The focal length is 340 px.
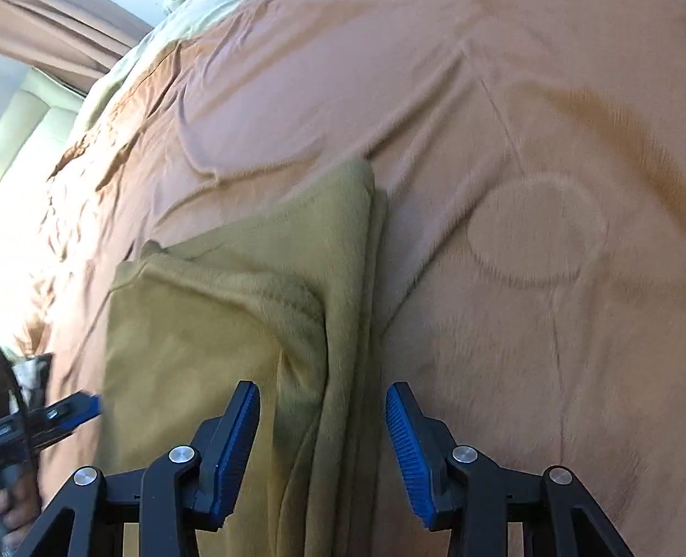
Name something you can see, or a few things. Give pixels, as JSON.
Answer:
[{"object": "orange blanket", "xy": [546, 152]}]

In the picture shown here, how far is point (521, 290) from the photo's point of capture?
130 millimetres

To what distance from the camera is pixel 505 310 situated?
131 mm

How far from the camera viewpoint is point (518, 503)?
0.066 metres

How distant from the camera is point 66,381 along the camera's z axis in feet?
1.280

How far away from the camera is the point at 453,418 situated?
12.6cm
